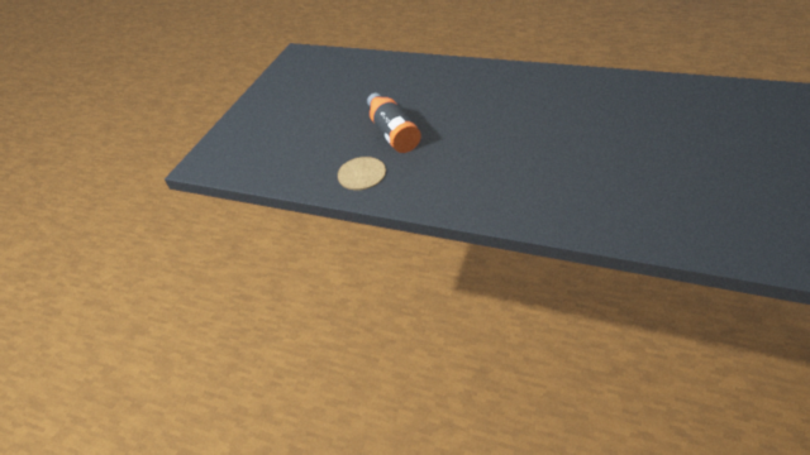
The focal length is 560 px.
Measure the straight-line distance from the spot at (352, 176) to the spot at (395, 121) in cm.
12.8
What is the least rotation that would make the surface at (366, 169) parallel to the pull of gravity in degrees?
90
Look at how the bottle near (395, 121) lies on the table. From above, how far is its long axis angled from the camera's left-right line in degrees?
65
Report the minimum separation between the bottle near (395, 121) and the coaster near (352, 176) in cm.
3.4
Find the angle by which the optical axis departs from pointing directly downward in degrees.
44
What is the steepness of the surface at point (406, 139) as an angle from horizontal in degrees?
90
